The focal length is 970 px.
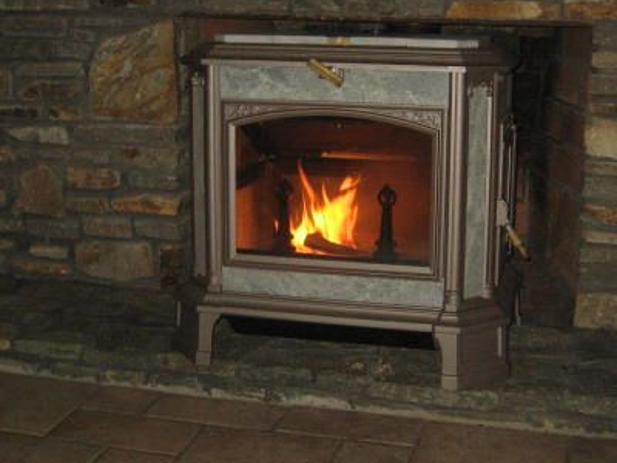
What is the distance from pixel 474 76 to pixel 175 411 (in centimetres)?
123

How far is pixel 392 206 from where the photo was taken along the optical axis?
275cm

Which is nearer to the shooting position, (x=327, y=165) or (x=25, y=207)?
(x=327, y=165)

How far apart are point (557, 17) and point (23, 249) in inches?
78.3

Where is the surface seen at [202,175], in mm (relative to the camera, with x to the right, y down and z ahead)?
(-310, -167, 2870)

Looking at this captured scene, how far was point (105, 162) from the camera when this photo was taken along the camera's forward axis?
3318mm

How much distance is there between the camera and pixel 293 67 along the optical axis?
2633mm

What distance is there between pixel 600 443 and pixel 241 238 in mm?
1132

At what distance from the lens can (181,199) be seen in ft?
10.9

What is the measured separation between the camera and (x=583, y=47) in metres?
3.01

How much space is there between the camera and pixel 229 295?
2802mm

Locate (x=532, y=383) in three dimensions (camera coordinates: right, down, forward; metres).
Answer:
(0.61, 0.41, 2.63)

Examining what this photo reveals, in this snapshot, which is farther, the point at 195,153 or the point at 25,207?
the point at 25,207

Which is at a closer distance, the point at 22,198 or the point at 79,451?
the point at 79,451

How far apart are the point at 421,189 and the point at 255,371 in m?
0.70

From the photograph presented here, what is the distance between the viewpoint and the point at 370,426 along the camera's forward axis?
8.59 ft

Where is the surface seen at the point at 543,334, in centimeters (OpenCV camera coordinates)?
(73, 32, 297)

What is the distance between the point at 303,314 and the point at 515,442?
675 millimetres

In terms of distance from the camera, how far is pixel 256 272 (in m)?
2.78

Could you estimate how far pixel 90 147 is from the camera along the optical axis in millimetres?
3322

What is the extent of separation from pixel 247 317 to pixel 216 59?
75 centimetres
